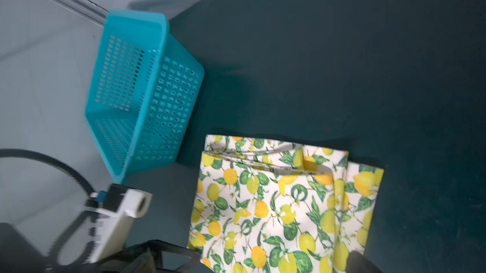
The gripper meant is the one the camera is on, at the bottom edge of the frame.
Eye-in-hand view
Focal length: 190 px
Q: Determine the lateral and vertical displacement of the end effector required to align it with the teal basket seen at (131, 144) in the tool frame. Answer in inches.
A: Move 7.1 inches left and 1.5 inches down.
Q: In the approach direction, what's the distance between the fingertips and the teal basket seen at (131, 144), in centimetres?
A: 21.8 centimetres forward.
